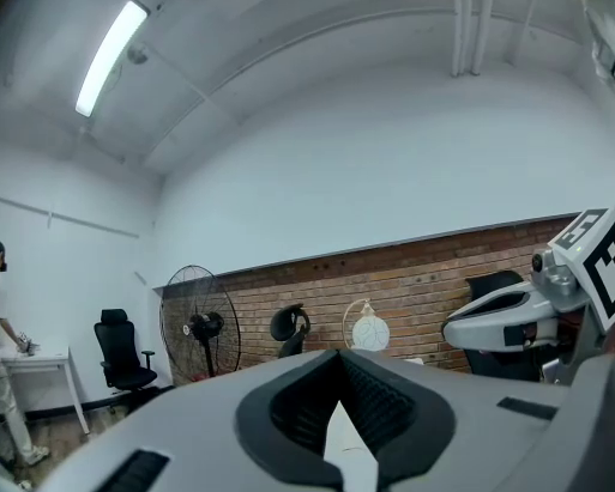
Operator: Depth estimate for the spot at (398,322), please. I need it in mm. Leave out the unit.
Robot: 917
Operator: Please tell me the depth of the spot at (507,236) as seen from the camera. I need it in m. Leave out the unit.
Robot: 0.700
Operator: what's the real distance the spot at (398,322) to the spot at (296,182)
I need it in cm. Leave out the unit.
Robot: 115.2
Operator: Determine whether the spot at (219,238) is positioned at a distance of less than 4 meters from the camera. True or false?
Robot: true
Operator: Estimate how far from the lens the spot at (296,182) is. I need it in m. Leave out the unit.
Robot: 1.272
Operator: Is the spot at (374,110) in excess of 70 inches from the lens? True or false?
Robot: false
